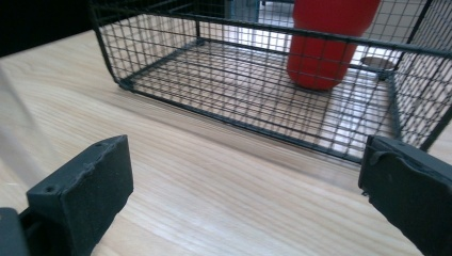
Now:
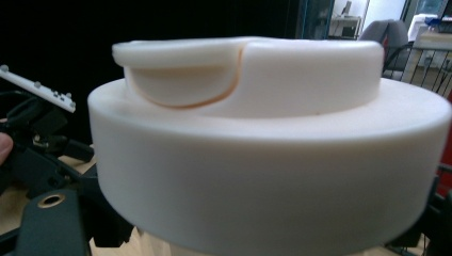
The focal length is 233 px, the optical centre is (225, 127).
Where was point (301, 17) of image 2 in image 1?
out of view
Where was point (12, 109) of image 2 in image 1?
out of view
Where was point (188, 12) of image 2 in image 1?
out of view
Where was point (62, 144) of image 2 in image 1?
out of view
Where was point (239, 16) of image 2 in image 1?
out of view
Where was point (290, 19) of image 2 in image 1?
out of view
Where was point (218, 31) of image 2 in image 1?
out of view
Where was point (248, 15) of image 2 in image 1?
out of view
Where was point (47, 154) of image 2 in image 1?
out of view
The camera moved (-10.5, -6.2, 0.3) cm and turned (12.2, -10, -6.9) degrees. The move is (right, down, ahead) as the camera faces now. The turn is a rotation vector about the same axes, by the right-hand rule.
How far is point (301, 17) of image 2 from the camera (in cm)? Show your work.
Match in image 1: out of view, so can't triangulate
Depth by eye ≈ 139.1 cm
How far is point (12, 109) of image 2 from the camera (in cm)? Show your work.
Match in image 1: out of view, so can't triangulate
Depth by eye ≈ 22.3 cm
